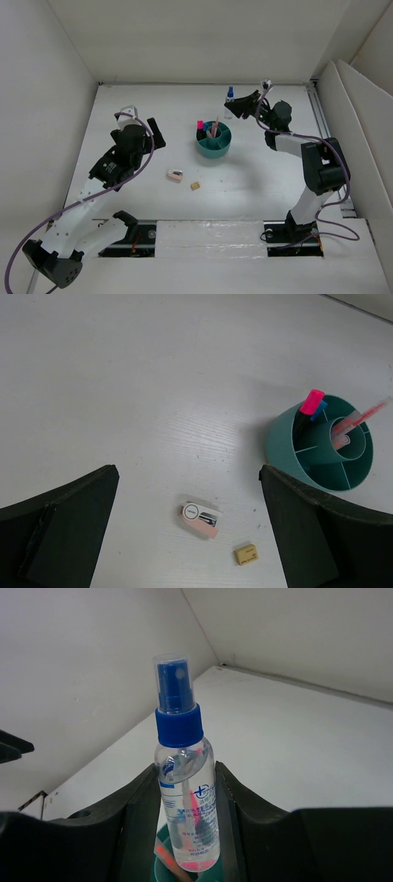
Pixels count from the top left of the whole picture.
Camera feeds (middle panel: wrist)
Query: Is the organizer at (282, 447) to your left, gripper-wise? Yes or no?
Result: no
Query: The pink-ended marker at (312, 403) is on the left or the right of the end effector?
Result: right
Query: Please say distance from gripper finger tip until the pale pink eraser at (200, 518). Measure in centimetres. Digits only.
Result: 22.4
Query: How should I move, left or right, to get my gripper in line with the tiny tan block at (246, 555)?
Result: right
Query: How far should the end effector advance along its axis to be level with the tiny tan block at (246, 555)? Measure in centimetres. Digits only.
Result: 1.9
